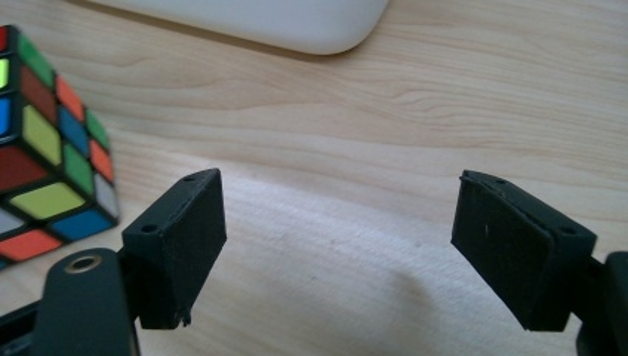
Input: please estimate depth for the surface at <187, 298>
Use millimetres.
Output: 71 mm
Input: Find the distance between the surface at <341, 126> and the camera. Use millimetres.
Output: 161 mm
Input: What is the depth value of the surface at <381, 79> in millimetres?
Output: 179 mm
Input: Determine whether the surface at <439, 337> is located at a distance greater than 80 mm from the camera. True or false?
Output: true
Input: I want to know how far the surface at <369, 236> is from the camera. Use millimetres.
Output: 129 mm
